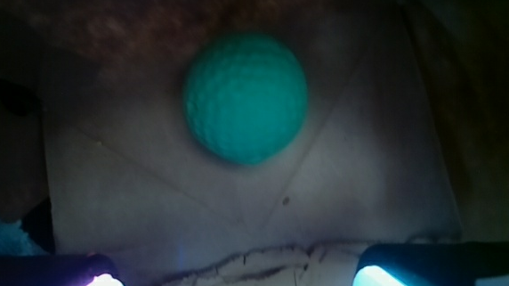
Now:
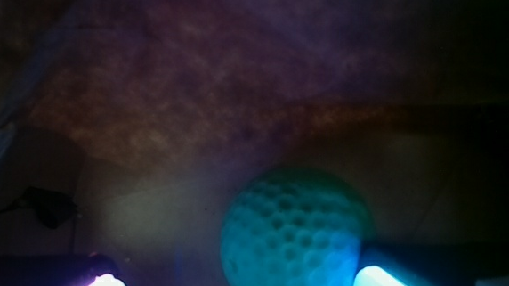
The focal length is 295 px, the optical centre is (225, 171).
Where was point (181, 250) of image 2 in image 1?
[147, 130]
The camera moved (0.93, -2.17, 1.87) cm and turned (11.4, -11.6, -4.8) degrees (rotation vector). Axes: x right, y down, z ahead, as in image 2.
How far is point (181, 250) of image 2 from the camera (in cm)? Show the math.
Match in image 1: (147, 130)
Lens distortion: small
Corrected for the turn = (147, 130) rotated by (-11.4, 11.6, 4.8) degrees = (210, 186)
Disparity in y = 186 - 250 = -64 px
Pixels from centre = 186 - 171 = 15 px
Depth = (focal length * move down - pixels from centre * move ahead) / disparity = (295 * (-2.17) - 15 * 1.87) / (-64) = (-640.15 - 28.05) / (-64) = -668.2 / (-64) = 10.4 cm
